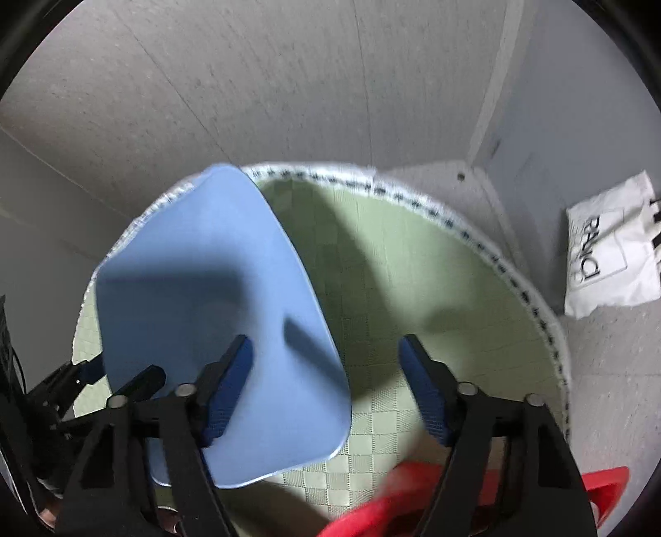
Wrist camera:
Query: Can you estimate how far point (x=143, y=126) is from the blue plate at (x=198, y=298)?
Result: 897 mm
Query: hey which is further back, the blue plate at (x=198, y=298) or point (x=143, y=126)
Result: point (x=143, y=126)
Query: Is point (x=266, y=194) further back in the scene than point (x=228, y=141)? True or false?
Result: false
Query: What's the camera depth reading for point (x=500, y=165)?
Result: 928 mm
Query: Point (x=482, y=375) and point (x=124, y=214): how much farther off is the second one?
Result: 937 mm
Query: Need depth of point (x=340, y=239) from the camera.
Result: 165 mm
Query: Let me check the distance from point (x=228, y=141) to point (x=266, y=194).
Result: 870 mm
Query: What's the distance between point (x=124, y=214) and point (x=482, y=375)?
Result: 1593 mm
